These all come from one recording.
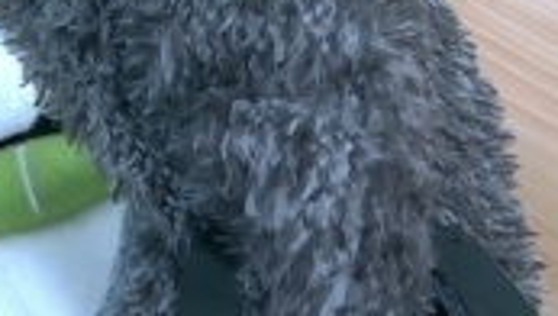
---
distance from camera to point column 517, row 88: 12 inches.
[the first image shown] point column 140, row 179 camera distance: 4 inches.
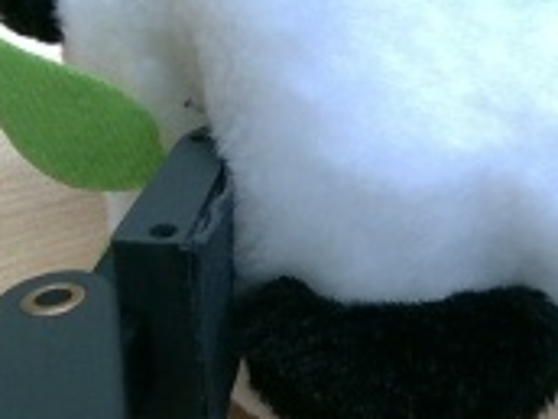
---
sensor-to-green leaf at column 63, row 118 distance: 4 inches.
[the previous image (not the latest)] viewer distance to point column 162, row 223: 4 inches.
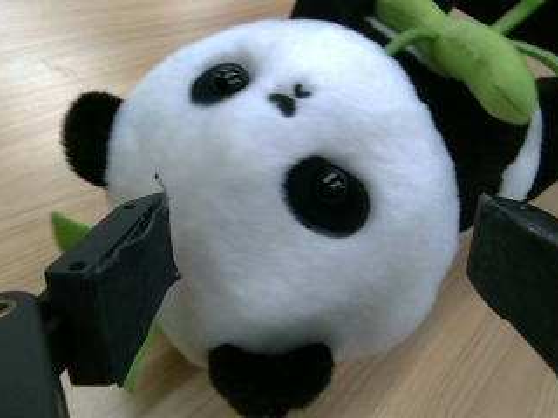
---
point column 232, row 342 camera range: 4 inches.
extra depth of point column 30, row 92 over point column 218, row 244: 5 inches.
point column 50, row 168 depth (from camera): 8 inches.
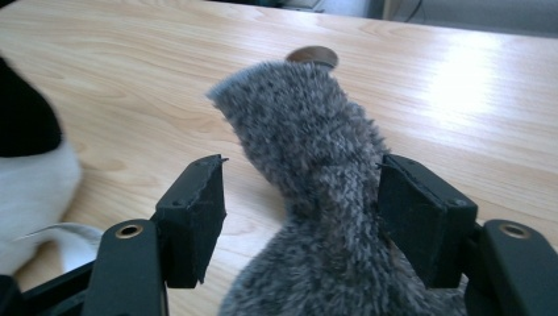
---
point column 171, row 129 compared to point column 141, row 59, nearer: Point column 171, row 129.
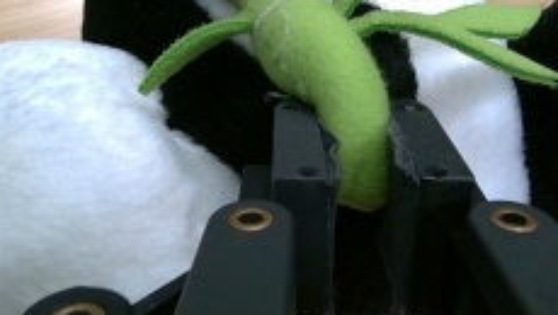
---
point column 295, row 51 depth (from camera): 4 inches.
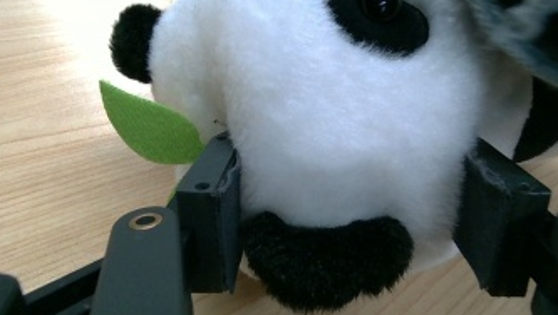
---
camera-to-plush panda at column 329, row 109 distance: 3 inches.
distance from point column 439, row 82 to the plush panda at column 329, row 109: 1 inch.
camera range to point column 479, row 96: 3 inches.
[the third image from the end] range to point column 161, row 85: 11 inches.
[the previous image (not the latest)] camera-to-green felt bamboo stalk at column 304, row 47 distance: 4 inches.
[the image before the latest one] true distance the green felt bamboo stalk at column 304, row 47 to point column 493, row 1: 13 inches.
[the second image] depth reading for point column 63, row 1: 4 inches.
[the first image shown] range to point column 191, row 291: 3 inches.
